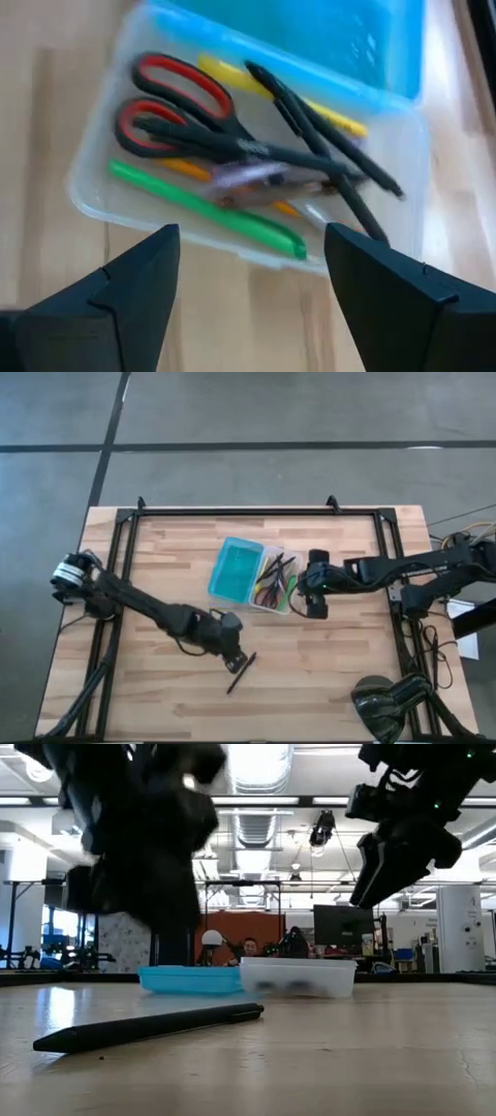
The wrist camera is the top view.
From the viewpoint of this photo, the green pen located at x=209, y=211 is 20.7 cm away.
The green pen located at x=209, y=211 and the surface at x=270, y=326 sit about 8.4 cm from each other.
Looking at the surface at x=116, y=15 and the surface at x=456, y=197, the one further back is the surface at x=456, y=197.
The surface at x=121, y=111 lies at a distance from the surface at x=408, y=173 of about 22.9 cm.
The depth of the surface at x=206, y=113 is 21.5 cm.
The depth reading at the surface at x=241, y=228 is 21.3 cm.
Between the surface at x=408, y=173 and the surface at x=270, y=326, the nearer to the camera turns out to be the surface at x=270, y=326.
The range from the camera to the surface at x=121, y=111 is 19.4 cm.
